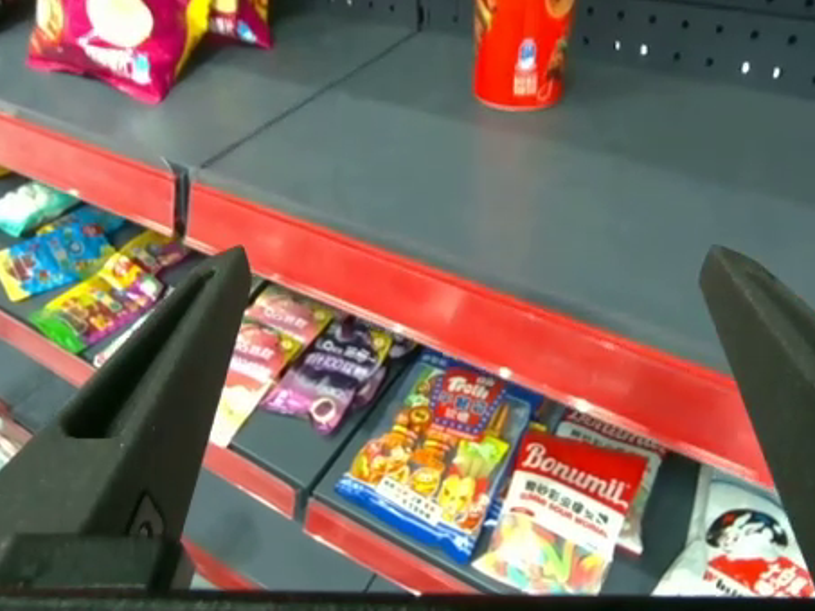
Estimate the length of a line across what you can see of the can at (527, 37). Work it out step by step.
Real span ≈ 6.1 cm
Edge pixels: (475, 37), (567, 37)
Span in the image = 567 − 475 = 92 px
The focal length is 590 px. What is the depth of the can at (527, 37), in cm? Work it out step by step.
Distance from the camera = focal length × real span ÷ span in the image = 590 × 6.1 ÷ 92 = 39.1 cm
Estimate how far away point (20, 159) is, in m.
0.448
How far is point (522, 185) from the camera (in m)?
0.351
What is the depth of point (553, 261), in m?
0.297
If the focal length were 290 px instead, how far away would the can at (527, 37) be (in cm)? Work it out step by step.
Distance from the camera = focal length × real span ÷ span in the image = 290 × 6.1 ÷ 92 = 19.2 cm
